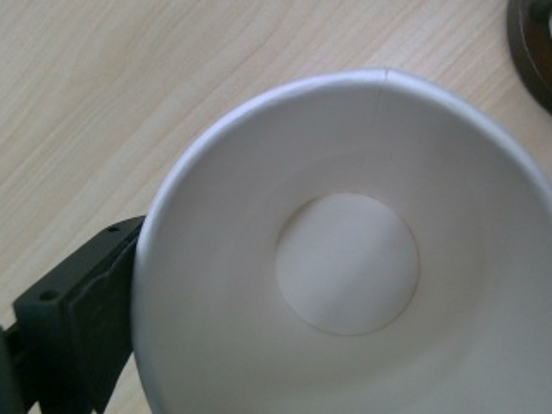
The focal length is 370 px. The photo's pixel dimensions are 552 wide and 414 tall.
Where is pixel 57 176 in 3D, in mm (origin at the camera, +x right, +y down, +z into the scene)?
(-106, -15, 183)

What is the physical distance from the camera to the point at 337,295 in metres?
0.121

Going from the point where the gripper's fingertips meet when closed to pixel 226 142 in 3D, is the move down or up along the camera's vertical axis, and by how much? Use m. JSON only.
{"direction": "up", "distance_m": 0.019}

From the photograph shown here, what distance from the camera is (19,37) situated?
191 millimetres

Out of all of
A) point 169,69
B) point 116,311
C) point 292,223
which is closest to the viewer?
point 116,311

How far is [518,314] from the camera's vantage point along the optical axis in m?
0.067

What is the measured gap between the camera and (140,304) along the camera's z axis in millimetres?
73

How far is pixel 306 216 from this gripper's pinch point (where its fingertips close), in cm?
1.1

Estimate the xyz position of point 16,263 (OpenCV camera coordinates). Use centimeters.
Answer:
(-12.6, 2.7, 18.4)

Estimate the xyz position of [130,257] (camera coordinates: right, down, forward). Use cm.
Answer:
(-2.8, 1.0, 7.3)

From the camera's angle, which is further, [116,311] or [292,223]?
[292,223]

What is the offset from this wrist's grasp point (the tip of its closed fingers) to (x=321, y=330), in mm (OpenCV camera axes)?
(0, 32, 4)

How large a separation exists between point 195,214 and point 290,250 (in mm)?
51

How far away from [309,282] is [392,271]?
27 millimetres

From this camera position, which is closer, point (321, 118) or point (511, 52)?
point (321, 118)

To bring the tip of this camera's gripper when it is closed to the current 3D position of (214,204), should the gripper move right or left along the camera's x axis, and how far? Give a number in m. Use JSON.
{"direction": "left", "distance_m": 0.027}

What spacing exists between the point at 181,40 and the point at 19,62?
8.5 cm

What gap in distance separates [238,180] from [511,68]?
0.458 ft

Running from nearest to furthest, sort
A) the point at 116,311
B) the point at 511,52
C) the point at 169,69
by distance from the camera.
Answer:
the point at 116,311 → the point at 511,52 → the point at 169,69

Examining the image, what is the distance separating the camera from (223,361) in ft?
0.281

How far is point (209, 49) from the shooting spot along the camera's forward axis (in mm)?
175

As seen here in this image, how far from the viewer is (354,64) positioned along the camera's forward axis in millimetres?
164

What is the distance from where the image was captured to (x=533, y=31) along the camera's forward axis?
0.465ft

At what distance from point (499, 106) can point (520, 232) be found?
11.3 cm

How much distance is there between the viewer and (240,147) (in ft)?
0.246

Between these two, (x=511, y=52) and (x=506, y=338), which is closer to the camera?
(x=506, y=338)

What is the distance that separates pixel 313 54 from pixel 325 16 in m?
0.018
